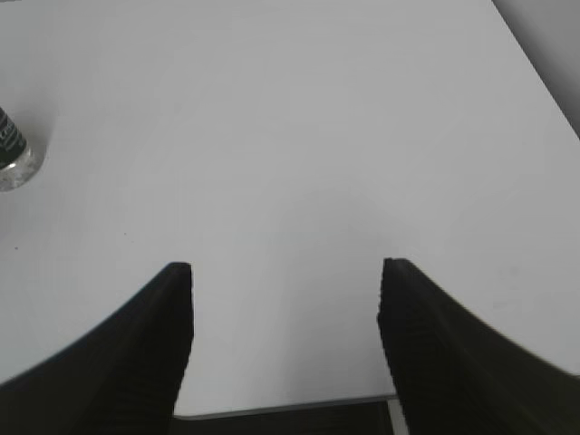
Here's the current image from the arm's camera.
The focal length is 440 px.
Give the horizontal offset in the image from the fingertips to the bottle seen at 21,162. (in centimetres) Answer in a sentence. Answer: To be in line with the bottle seen at 21,162, the fingertips should slide 25.3 centimetres to the left.
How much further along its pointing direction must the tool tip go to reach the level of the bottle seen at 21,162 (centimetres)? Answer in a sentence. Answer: The forward offset of the bottle seen at 21,162 from the gripper's fingertips along the gripper's axis is 31.9 centimetres.
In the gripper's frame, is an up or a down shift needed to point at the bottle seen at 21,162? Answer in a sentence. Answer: In the gripper's frame, pointing straight at the bottle seen at 21,162 requires the gripper to move down.
